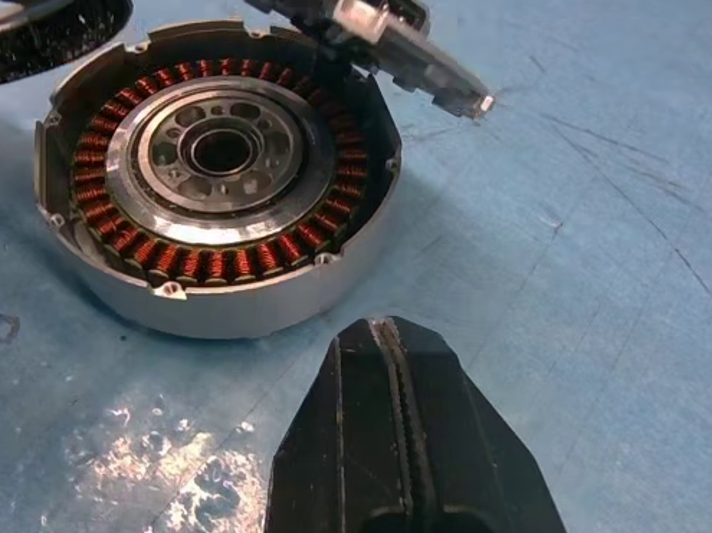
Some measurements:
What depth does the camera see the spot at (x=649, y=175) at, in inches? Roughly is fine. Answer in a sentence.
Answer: From the viewpoint of this photo, the spot at (x=649, y=175) is 8 inches away.
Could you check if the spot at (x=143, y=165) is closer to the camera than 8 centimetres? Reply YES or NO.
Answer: NO
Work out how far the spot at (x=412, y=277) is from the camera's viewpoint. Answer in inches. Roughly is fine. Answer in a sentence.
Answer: Seen from the camera, the spot at (x=412, y=277) lies at a depth of 7 inches.
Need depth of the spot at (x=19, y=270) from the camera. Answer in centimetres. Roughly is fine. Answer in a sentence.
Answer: The spot at (x=19, y=270) is at a depth of 15 centimetres.
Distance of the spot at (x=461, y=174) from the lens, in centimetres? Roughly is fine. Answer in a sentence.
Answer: The estimated depth of the spot at (x=461, y=174) from the camera is 19 centimetres.
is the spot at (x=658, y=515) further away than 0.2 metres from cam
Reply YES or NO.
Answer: NO
